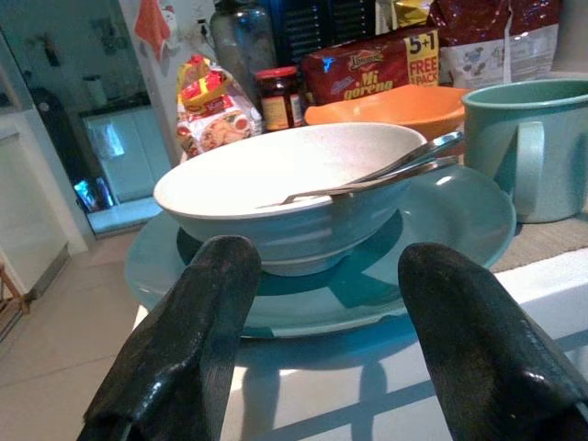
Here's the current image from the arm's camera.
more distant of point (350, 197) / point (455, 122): point (455, 122)
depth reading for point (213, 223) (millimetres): 160
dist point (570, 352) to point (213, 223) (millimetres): 218
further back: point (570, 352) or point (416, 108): point (416, 108)
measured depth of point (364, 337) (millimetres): 176
